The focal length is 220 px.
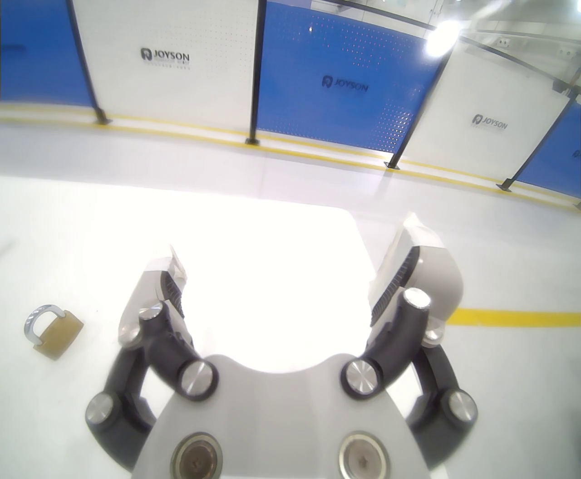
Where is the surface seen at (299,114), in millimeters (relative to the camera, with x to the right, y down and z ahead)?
(100, -1044, 1984)

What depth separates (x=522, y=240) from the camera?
5.640ft

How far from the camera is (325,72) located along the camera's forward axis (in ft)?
5.723

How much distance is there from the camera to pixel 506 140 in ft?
6.622

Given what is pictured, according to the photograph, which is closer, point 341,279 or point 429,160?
point 341,279

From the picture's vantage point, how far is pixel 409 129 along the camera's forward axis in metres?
2.016

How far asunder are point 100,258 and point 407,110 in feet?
7.743

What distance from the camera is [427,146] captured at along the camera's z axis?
213.1 centimetres

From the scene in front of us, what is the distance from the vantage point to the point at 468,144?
208.1 centimetres

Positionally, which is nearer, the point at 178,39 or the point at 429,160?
the point at 178,39

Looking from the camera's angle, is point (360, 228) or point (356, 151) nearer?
point (360, 228)

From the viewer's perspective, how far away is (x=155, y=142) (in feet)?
6.181

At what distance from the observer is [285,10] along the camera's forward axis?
1.484m

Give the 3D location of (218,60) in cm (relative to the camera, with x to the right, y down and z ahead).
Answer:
(-56.1, -134.0, 168.4)

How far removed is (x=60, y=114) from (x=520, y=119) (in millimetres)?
4358

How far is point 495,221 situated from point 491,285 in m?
0.878

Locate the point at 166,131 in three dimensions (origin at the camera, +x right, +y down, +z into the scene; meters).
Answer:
(-1.142, -0.916, 2.003)

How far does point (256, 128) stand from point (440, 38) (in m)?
1.622

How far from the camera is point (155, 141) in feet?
6.214

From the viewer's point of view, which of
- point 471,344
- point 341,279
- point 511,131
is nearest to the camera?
point 341,279

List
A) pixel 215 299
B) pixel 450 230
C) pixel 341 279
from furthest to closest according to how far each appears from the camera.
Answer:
1. pixel 450 230
2. pixel 341 279
3. pixel 215 299

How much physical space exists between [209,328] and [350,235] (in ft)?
0.949

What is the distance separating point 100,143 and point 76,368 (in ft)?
7.311
